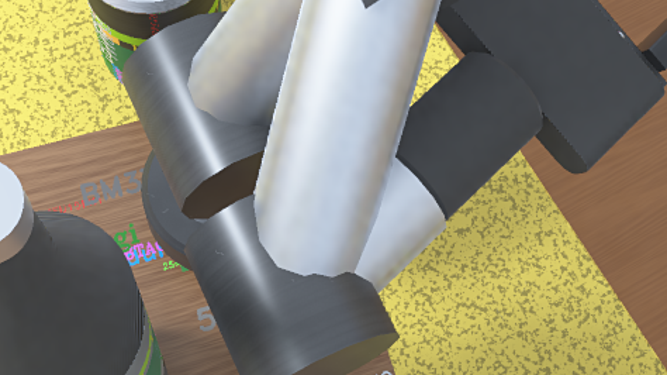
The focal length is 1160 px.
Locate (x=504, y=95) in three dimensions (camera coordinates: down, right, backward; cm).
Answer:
(-4.0, 7.5, -50.7)

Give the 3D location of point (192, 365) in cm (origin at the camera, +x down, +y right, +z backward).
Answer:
(9.9, -7.8, -64.4)

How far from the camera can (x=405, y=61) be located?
45.1 cm

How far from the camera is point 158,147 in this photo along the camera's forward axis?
0.545m

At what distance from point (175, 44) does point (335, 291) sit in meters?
0.145

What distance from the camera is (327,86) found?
44.8cm

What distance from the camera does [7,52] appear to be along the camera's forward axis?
2.309 feet

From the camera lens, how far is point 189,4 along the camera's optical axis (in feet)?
1.995

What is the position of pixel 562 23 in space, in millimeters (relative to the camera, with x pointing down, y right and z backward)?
(-75, 104, -527)

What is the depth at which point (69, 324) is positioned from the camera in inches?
16.86

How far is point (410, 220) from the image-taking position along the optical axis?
493 mm

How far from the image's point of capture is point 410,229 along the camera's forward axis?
0.495 meters

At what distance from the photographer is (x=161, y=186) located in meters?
0.642
